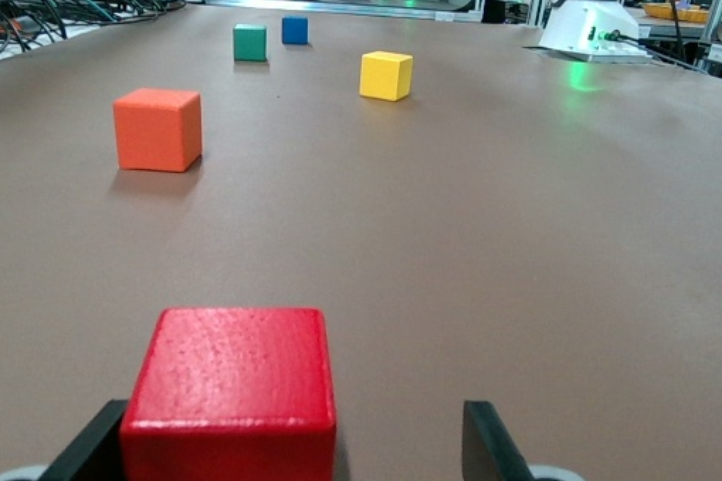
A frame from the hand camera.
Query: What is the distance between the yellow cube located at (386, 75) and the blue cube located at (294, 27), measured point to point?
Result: around 47.5 centimetres
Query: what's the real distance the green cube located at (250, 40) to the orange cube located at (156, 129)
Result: around 50.5 centimetres
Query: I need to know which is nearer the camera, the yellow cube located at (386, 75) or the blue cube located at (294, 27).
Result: the yellow cube
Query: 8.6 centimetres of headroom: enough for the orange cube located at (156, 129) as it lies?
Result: yep
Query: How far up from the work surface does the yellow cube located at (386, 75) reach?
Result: around 4.9 centimetres
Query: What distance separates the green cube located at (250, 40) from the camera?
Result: around 84.8 centimetres
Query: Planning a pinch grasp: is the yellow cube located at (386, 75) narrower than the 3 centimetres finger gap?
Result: nope
